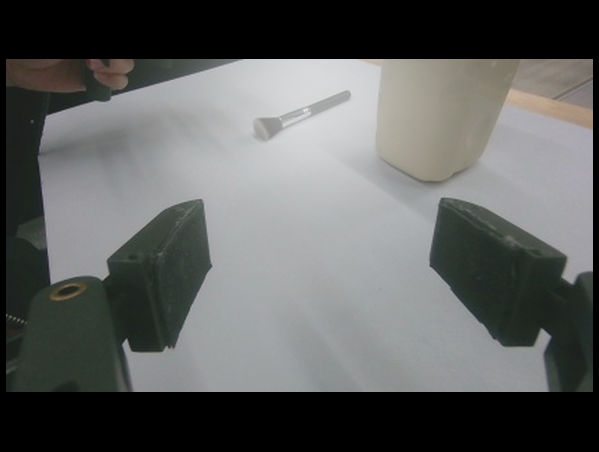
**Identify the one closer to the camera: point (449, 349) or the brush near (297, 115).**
Point (449, 349).

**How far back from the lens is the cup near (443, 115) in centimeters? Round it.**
22 cm.

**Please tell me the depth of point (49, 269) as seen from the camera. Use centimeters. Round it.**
24 cm.

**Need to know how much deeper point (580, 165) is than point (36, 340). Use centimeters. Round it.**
21 cm.

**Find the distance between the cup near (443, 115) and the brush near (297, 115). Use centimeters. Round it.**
19 cm.

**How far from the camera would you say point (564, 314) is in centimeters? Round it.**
7 cm.

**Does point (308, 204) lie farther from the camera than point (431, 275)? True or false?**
True.

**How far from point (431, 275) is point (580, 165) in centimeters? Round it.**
20 cm.

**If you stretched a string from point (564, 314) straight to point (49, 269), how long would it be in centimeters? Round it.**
31 cm.

